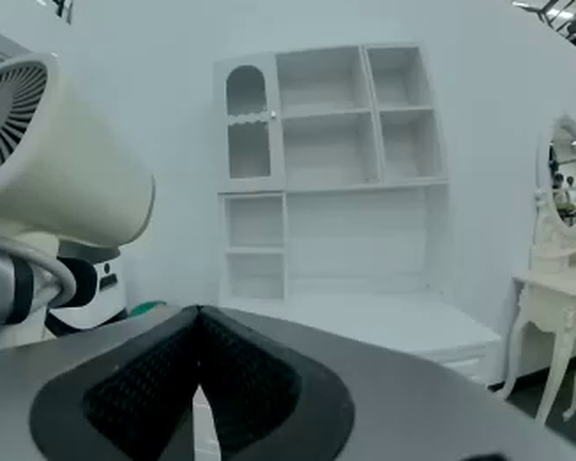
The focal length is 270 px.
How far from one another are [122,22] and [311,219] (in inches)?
74.14

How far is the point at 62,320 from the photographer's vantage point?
89.5 centimetres

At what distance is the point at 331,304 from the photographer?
1262mm

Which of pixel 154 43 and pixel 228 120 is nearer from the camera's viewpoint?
pixel 228 120

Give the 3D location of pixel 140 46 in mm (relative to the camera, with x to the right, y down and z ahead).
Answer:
(-908, -1203, 1287)

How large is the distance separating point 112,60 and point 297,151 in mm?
1430

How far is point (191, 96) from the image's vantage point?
1.300 meters

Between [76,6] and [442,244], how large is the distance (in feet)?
10.142

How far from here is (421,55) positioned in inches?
41.36

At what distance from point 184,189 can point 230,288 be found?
583 millimetres

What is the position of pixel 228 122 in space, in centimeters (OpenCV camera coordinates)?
(-24.6, -47.4, 109.0)

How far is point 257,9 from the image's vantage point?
123.0cm

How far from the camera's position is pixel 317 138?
133.6cm

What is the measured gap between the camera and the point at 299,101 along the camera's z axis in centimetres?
130.5

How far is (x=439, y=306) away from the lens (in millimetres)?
1149

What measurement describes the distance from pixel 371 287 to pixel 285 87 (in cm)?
110.9

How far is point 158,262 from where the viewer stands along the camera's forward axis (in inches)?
54.94

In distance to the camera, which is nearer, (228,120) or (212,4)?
(228,120)

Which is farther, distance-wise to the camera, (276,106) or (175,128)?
(175,128)

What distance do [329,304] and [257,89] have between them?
3.353 ft

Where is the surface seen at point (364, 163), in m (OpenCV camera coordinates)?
(0.380, -0.313, 1.301)
